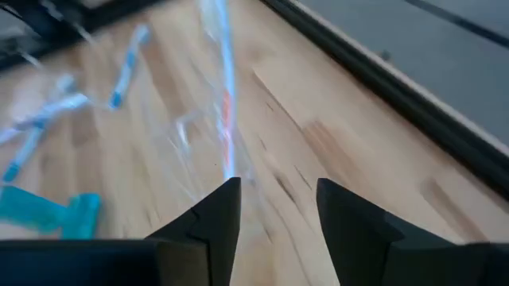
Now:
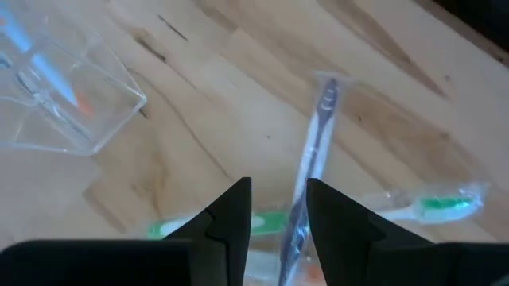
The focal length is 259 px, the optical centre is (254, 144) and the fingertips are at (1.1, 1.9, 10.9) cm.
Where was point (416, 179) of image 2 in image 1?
out of view
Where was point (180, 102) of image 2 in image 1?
[298, 236]
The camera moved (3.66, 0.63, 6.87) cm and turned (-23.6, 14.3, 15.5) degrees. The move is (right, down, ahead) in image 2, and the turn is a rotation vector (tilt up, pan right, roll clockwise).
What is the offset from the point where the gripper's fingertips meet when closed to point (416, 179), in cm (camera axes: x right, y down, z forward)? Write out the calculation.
In image 1: out of view, so can't triangulate
Estimated depth ≈ 15.4 cm
Right of the camera = (x - centre x) * depth / focal length = (416 - 254) * 15.4 / 259 = 9.6 cm
Down from the camera = (y - centre y) * depth / focal length = (179 - 144) * 15.4 / 259 = 2.1 cm
From the fingertips = (right, down, depth) - fingertips = (9.6, 2.1, 15.4) - (1.1, 1.9, 10.9) = (8.5, 0.2, 4.5) cm
Would the fingertips close on that exact spot? no
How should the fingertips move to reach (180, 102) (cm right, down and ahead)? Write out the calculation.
In image 1: (298, 236)
Lens distortion: small
Without the rotation = (298, 236) rotated by (23.6, -14.3, -15.5) degrees = (240, 120)
Shift in x = 240 - 180 = 60 px
Pixels from centre = 240 - 254 = -14 px
Depth = (focal length * move right - pixels from centre * move ahead) / shift = (259 * 3.66 - (-14) * 6.87) / 60 = (947.94 - (-96.18)) / 60 = 1044.12 / 60 = 17.4 cm
Right of the camera = (x - centre x) * depth / focal length = (180 - 254) * 17.4 / 259 = -5.0 cm
Down from the camera = (y - centre y) * depth / focal length = (102 - 144) * 17.4 / 259 = -2.8 cm
From the fingertips = (right, down, depth) - fingertips = (-5.0, -2.8, 17.4) - (1.1, 1.9, 10.9) = (-6.1, -4.7, 6.5) cm
Would the fingertips close on that exact spot? no
